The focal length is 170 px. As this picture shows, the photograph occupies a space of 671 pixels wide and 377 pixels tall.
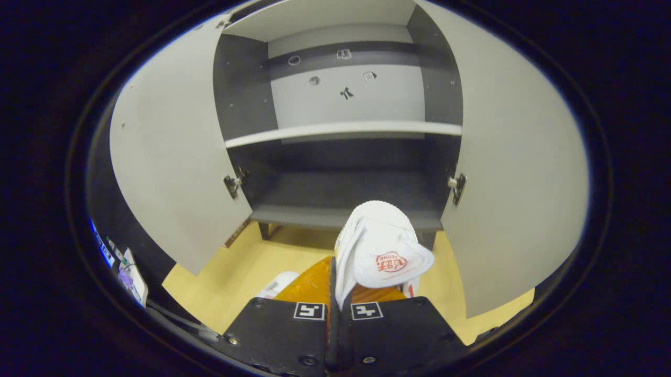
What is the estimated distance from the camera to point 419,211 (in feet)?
1.110

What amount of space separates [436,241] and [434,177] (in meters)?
0.202

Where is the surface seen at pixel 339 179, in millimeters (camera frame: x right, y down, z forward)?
(6, -46, 508)

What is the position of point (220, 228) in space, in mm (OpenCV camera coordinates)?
(-249, 87, 288)

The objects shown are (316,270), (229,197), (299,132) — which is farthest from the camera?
(229,197)

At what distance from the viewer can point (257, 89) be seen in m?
0.370

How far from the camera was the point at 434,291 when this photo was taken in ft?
0.864

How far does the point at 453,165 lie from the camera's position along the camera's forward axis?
0.830 ft

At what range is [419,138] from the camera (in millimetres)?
447

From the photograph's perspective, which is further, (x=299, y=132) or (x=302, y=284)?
(x=299, y=132)

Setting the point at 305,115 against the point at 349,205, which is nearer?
the point at 349,205

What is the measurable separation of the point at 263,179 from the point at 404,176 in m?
0.420

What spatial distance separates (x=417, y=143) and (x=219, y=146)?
1.744ft

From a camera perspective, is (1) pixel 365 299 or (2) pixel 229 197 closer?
(1) pixel 365 299

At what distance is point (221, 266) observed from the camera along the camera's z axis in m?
0.359

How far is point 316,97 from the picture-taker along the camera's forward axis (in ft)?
1.454

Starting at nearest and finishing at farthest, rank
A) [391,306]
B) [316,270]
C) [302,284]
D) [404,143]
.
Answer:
[391,306] → [302,284] → [316,270] → [404,143]

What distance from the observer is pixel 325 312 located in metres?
0.061

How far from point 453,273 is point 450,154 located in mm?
314

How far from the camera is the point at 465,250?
19.2 cm

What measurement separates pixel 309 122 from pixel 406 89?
33.2 centimetres

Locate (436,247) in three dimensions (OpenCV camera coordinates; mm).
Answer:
(267, 169, 374)

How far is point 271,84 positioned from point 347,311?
650 mm
